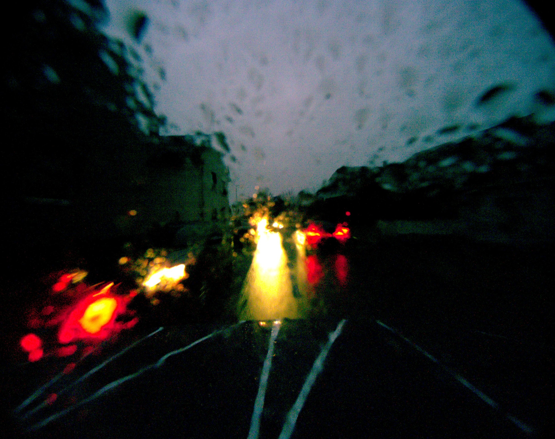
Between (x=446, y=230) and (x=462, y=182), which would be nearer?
(x=446, y=230)

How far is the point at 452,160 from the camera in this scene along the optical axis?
16749 mm

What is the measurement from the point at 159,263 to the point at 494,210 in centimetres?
1284

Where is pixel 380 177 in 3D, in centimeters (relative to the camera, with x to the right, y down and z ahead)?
(1715, -734, 3273)

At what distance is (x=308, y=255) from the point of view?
9001 mm

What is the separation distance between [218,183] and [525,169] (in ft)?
69.0

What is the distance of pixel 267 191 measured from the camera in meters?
64.0

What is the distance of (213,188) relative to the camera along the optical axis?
15925mm

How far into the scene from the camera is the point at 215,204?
50.8ft

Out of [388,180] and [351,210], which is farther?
[388,180]

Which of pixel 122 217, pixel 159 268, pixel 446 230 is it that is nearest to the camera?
pixel 159 268

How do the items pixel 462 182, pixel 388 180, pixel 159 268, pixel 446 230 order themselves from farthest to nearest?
pixel 388 180, pixel 462 182, pixel 446 230, pixel 159 268

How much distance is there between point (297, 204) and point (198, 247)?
43517 millimetres

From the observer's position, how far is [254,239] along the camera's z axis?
13.6m

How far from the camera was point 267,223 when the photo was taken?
79.1 feet

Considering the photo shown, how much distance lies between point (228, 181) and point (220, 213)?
5.06m

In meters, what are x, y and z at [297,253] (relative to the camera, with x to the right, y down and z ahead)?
(0.94, 1.58, 9.61)

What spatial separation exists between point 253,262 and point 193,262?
14.8 feet

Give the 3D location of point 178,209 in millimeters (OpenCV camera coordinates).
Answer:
(-6695, -820, 13037)

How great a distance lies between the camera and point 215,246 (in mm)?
3997

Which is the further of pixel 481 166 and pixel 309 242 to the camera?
pixel 481 166

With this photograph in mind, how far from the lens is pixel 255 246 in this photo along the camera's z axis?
12.4 metres

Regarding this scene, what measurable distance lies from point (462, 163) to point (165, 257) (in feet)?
72.1
